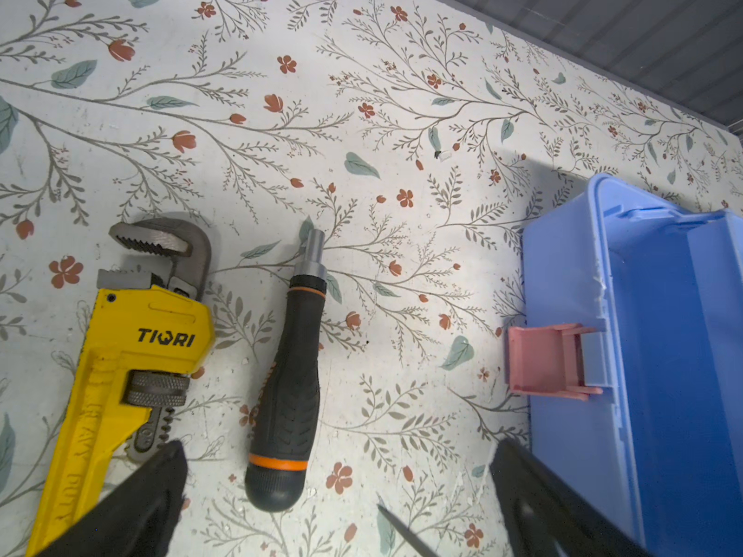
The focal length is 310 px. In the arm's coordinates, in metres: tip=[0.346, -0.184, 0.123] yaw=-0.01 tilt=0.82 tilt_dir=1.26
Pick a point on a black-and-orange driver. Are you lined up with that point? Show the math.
Black-and-orange driver: at (289, 386)
Going straight down, the gripper lands at: (292, 427)
Offset right in the picture ≈ -0.001 m
Offset up in the picture ≈ 0.019 m
Picture right, in the arm's axes = (cos(yaw), sin(yaw)) = (cos(-0.01), sin(-0.01)) = (1.000, -0.010)
Picture up, in the arm's axes = (-sin(yaw), cos(yaw)) = (0.010, 1.000)
Move = offset right · picture right + offset up · picture up = -0.001 · (1.000, -0.010) + 0.019 · (0.010, 1.000) = (-0.001, 0.019) m
Target = tip + move = (0.346, -0.184) + (-0.001, 0.019) = (0.345, -0.165) m
Distance to move = √((-0.001)² + 0.019²) = 0.019 m
Lined up (within 0.02 m)? 0.019 < 0.02, so yes
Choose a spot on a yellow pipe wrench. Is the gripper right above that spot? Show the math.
Yellow pipe wrench: at (120, 367)
Going straight down, the gripper lands at: (292, 427)
Offset right in the picture ≈ -0.085 m
Offset up in the picture ≈ 0.027 m
Picture right, in the arm's axes = (cos(yaw), sin(yaw)) = (cos(-0.01), sin(-0.01)) = (1.000, -0.010)
Picture up, in the arm's axes = (-sin(yaw), cos(yaw)) = (0.010, 1.000)
Move = offset right · picture right + offset up · picture up = -0.085 · (1.000, -0.010) + 0.027 · (0.010, 1.000) = (-0.085, 0.028) m
Target = tip + move = (0.346, -0.184) + (-0.085, 0.028) = (0.261, -0.156) m
Distance to move = √((-0.085)² + 0.028²) = 0.089 m
Lined up (within 0.02 m)? 0.089 ≥ 0.02, so no
